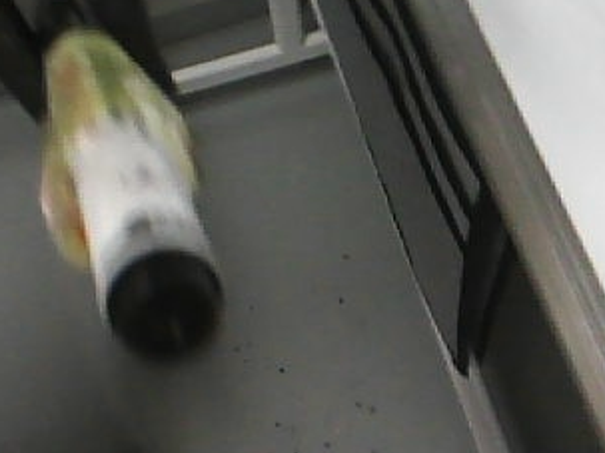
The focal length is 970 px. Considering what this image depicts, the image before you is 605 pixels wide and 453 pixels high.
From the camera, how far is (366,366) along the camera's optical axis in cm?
114.6

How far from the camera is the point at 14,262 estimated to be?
126.2 centimetres

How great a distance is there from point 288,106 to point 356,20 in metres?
0.708

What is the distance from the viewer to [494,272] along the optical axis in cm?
56.1

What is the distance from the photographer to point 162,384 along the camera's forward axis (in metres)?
1.165

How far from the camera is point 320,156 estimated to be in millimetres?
1283

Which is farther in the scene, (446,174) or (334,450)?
(334,450)

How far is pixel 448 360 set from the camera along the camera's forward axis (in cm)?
69.6

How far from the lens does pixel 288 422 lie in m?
1.123

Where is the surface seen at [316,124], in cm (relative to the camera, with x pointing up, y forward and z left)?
(13.4, 130.6, -1.9)

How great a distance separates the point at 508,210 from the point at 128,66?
0.169 m

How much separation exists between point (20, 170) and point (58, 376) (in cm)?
30.6

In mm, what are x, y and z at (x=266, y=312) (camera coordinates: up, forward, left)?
(-105, 1194, 44)

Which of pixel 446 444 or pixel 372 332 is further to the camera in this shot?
pixel 372 332

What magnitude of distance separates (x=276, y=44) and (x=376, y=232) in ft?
0.949

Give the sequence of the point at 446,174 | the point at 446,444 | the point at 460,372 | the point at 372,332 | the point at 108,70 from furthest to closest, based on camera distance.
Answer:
the point at 372,332, the point at 446,444, the point at 460,372, the point at 446,174, the point at 108,70

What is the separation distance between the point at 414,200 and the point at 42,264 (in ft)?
2.444

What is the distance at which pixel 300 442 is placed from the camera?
3.640 ft

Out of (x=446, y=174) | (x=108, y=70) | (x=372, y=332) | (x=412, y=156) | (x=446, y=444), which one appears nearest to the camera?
(x=108, y=70)

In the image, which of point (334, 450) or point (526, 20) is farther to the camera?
point (334, 450)

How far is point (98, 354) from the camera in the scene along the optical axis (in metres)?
1.191

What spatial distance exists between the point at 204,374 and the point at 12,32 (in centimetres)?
101.1

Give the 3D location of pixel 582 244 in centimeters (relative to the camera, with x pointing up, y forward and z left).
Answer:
(-0.5, 28.9, -8.3)
